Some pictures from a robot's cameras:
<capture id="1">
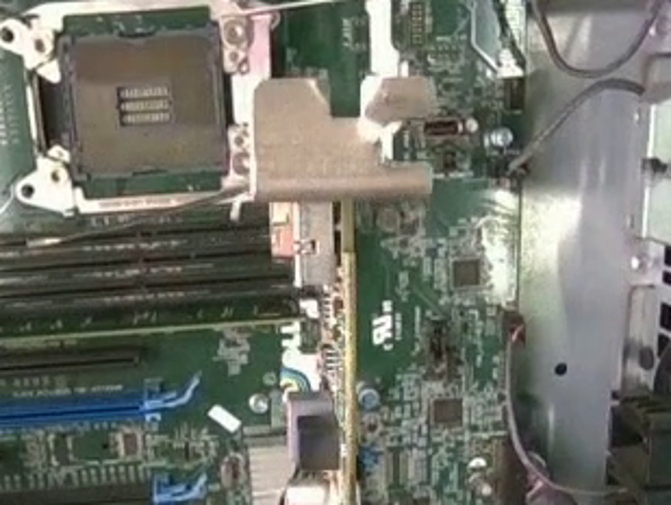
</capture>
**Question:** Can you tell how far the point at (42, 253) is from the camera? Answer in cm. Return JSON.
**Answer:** {"value_cm": 32.5}

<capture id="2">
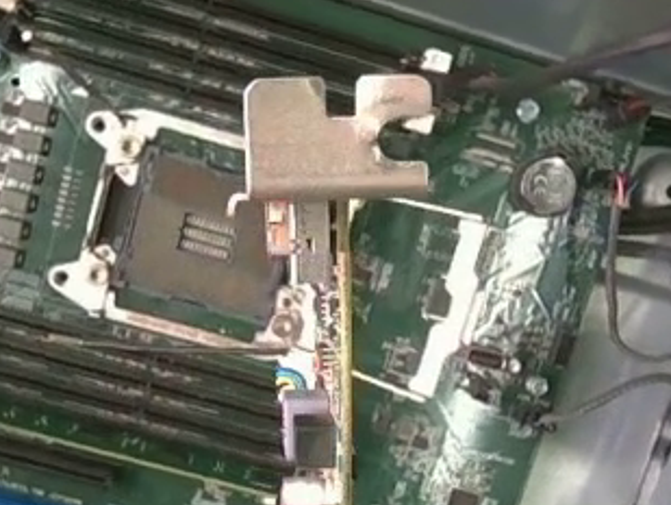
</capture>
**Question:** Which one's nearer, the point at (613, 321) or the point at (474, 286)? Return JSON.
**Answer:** {"value": "point at (474, 286)"}

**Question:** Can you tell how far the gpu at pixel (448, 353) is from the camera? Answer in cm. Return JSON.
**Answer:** {"value_cm": 27.1}

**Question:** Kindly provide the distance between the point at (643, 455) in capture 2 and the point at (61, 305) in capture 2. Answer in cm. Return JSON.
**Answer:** {"value_cm": 23.9}

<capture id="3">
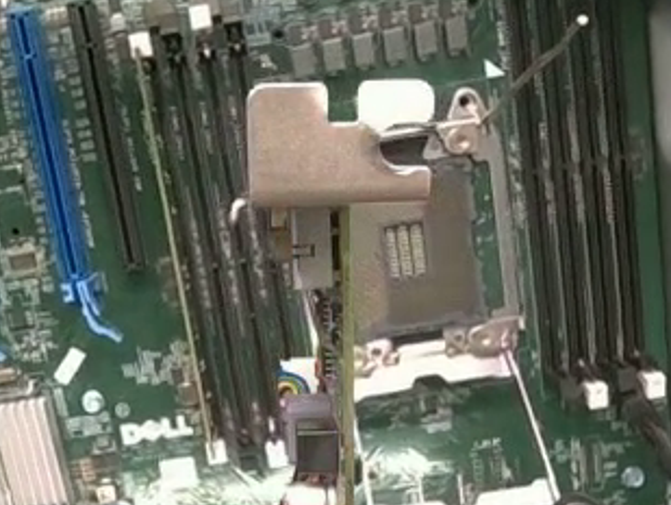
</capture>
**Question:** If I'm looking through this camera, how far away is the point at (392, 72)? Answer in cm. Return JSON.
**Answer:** {"value_cm": 30.5}

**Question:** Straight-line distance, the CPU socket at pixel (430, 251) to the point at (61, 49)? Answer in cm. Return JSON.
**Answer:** {"value_cm": 14.5}

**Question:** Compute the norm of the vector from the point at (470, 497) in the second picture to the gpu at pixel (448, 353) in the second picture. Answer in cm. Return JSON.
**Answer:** {"value_cm": 8.7}

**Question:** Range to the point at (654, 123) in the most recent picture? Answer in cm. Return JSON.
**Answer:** {"value_cm": 31.8}

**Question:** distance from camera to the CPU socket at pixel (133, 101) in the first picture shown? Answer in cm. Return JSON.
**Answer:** {"value_cm": 32.0}

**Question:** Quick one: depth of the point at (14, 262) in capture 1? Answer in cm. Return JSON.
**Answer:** {"value_cm": 32.3}

